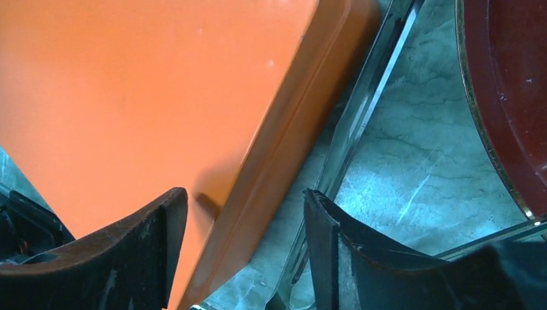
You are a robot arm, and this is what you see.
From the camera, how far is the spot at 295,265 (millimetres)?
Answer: 215
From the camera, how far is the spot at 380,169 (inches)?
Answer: 7.4
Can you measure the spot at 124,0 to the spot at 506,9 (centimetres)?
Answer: 16.7
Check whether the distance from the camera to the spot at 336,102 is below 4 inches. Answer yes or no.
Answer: No.
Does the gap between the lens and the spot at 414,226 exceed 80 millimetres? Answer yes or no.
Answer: Yes.
